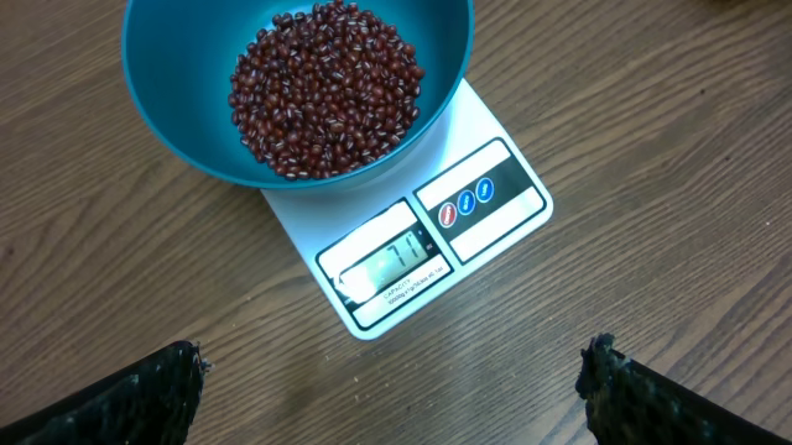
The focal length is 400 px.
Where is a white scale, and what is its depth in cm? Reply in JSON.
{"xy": [394, 235], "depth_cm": 25.0}
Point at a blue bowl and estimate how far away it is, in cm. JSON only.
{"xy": [186, 38], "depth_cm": 22.1}
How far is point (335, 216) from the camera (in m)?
0.25
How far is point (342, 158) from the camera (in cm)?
22.9
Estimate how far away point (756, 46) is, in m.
0.29
